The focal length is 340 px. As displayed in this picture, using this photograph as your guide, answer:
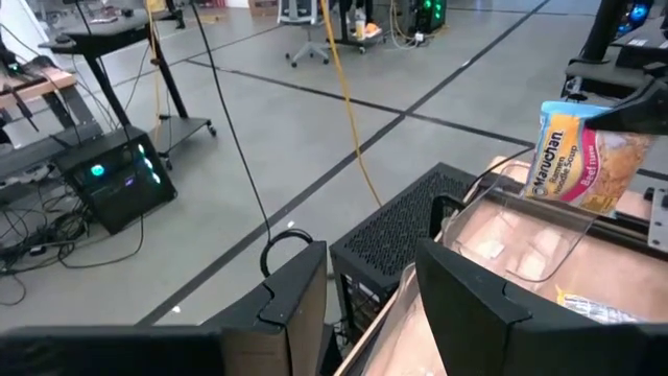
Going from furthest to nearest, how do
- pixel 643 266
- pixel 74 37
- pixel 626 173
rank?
pixel 74 37
pixel 643 266
pixel 626 173

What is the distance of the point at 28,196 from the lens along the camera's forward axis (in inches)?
84.27

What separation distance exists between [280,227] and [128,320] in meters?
0.85

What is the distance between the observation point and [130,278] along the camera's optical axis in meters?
1.76

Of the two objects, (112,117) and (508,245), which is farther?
(112,117)

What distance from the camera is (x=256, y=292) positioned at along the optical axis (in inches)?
2.76

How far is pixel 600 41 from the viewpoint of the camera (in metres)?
0.86

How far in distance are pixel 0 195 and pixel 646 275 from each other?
292.6cm

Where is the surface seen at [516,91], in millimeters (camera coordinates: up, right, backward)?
(891, 1594, -2985)

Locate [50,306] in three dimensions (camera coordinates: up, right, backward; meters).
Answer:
(-0.572, -1.426, -1.668)

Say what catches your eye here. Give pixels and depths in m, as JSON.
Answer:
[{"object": "ramen packet", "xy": [576, 157], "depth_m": 0.425}]

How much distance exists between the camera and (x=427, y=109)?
2.91 metres

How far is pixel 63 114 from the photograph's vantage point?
2.11 metres

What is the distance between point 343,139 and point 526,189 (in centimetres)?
222.2

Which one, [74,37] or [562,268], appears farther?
[74,37]

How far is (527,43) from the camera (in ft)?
12.73

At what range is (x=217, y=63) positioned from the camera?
14.671 ft

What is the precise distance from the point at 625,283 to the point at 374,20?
457.2 centimetres
